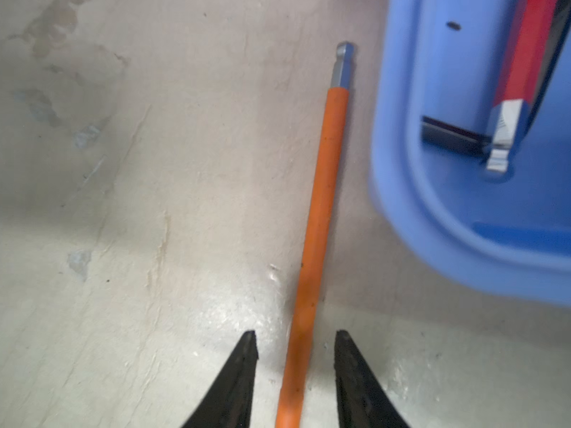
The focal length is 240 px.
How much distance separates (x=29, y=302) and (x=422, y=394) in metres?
0.230

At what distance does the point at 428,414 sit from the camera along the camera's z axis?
11.1 cm

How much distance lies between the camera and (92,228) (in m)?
0.150

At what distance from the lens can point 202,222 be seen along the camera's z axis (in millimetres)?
135

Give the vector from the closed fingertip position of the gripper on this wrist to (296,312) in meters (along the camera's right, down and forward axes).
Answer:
(0.002, -0.005, 0.023)

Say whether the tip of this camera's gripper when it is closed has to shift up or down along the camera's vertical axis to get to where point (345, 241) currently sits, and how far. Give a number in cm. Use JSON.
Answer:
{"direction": "up", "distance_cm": 3.7}

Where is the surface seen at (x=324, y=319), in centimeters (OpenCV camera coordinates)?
(2.0, 5.0, 12.2)

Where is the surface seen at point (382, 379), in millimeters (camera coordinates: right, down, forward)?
(47, 75, 115)

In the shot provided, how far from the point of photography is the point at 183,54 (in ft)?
0.458

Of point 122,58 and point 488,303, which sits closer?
point 488,303

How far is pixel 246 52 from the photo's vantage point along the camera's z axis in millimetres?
132

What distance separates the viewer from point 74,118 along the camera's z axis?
0.154 meters

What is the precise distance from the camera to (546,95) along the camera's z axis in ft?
0.327

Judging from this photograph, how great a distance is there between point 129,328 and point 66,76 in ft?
0.492

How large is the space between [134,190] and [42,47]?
11.0cm

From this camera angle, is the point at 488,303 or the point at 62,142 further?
the point at 62,142

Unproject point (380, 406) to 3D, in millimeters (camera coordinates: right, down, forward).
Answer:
(24, 46, 60)

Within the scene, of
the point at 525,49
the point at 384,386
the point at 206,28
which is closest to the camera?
the point at 525,49

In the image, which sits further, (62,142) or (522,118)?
(62,142)

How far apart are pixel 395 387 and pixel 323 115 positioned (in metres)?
0.130

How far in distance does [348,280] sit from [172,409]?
11.8 centimetres

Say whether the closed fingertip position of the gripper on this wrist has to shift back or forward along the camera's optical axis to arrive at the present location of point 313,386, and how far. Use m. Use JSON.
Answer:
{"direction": "forward", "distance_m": 0.027}

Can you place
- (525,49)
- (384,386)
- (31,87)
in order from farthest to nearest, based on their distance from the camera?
(31,87) → (384,386) → (525,49)

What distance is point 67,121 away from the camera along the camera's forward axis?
0.155 m

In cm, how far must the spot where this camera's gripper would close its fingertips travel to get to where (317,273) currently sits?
3.3

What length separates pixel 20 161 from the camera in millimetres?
161

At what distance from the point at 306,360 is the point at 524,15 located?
0.167 metres
